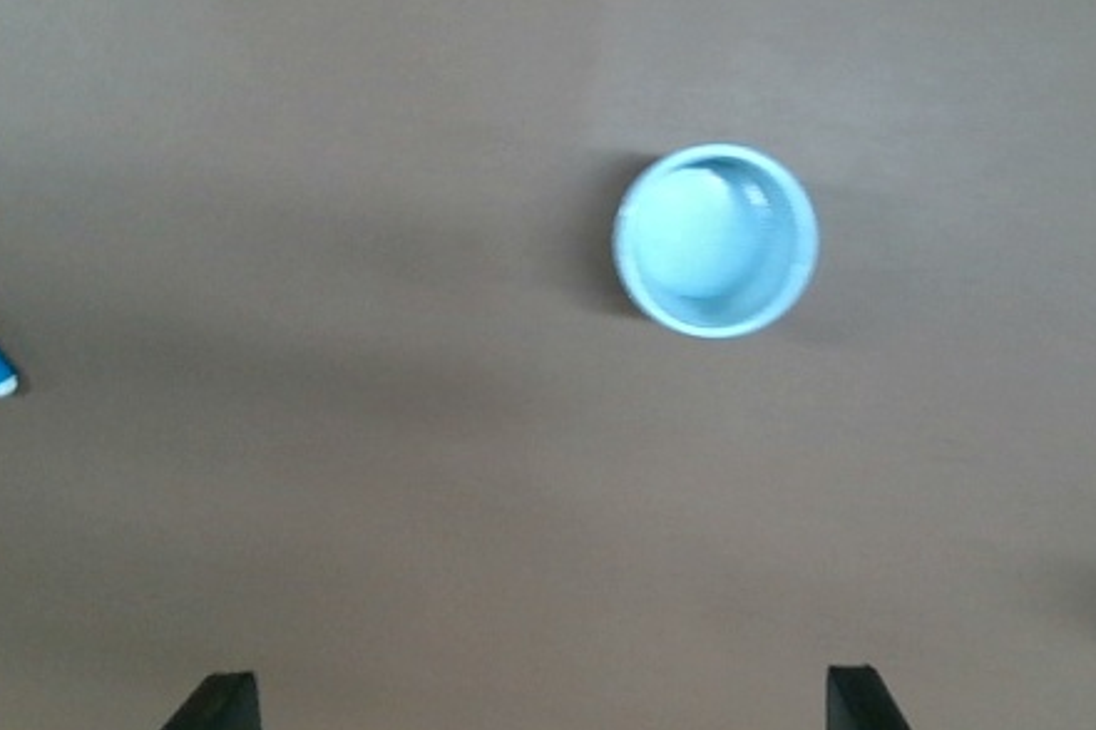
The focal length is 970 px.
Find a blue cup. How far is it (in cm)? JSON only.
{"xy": [714, 234], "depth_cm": 53.0}
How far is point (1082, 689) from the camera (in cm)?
58.6
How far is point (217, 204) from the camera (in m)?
0.54
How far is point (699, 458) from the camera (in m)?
0.56
